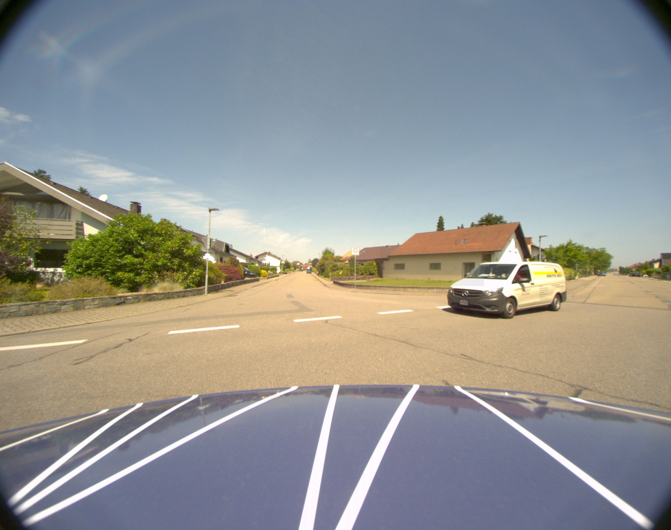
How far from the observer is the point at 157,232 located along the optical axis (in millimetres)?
14306

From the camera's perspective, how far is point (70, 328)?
267 inches

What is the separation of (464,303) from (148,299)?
12.8 m

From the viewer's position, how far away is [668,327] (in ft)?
22.6

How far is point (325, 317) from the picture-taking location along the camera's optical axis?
801cm

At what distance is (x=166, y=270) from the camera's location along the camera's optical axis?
44.6 feet

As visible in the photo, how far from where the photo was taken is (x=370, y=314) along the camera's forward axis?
8.57 metres

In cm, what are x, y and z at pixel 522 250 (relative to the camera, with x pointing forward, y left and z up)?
(3336, -2631, 242)

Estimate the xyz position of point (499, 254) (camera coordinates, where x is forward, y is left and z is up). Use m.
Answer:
(26.38, -18.22, 1.51)

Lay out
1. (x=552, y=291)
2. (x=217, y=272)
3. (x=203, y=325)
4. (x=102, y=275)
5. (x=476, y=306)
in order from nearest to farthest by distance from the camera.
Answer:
(x=203, y=325)
(x=476, y=306)
(x=552, y=291)
(x=102, y=275)
(x=217, y=272)

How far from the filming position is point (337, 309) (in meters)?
9.57

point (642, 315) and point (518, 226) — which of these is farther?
point (518, 226)

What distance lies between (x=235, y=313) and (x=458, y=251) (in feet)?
89.1

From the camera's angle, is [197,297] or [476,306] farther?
[197,297]

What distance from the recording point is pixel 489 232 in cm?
3018

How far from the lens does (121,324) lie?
7516 millimetres

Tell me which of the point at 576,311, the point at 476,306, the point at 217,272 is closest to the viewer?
the point at 476,306

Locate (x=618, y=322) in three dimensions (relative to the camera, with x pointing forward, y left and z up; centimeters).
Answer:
(757, -904, -175)

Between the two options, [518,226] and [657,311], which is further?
[518,226]

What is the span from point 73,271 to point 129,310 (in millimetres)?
7015

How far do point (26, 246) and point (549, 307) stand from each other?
25.5 metres

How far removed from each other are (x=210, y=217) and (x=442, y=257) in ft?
91.9

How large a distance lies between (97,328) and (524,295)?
13.2 m
